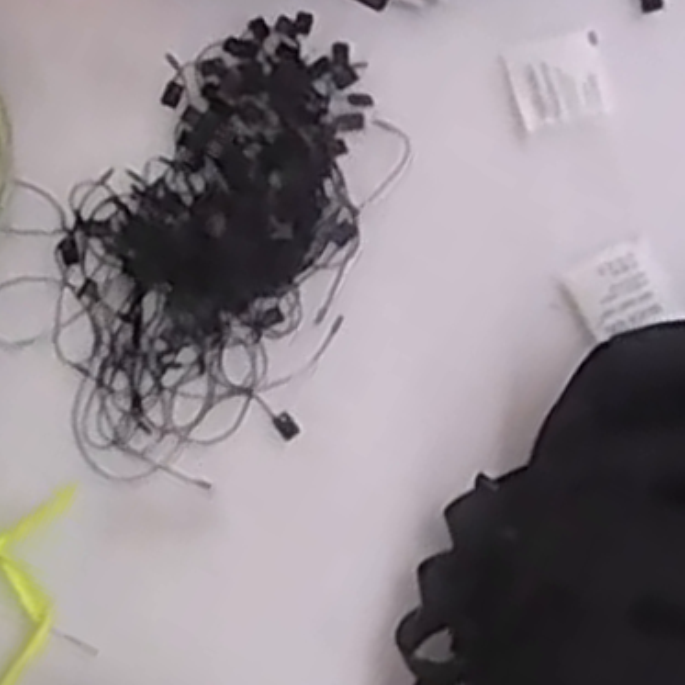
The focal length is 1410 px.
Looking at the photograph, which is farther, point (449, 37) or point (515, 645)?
point (449, 37)

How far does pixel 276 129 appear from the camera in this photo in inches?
23.00

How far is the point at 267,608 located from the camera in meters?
0.540

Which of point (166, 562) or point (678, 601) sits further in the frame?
point (166, 562)

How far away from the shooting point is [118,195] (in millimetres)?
578

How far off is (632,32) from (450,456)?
199 millimetres

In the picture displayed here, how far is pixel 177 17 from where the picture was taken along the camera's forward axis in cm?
59.7

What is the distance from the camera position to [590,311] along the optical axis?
567 millimetres

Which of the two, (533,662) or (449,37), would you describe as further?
(449,37)

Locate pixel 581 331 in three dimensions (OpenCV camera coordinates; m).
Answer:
(0.097, -0.004, 0.567)

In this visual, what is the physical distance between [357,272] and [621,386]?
11.9 cm

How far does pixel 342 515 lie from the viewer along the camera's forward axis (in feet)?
1.809

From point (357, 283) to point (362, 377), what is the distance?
0.126 feet

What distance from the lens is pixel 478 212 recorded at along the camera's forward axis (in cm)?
57.7

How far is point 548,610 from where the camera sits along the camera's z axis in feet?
1.536

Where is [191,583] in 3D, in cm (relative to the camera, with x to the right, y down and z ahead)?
(-5.8, 9.2, 54.1)

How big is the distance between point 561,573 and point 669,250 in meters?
0.167

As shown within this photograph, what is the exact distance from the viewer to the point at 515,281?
1.878 feet

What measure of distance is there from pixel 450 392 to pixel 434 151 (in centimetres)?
10.1

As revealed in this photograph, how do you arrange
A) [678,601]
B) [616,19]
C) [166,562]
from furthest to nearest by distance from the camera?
[616,19], [166,562], [678,601]

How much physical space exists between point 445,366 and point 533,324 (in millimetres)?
40

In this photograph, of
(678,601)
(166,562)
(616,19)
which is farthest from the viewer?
(616,19)

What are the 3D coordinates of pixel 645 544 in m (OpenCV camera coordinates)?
(0.102, 0.068, 0.472)
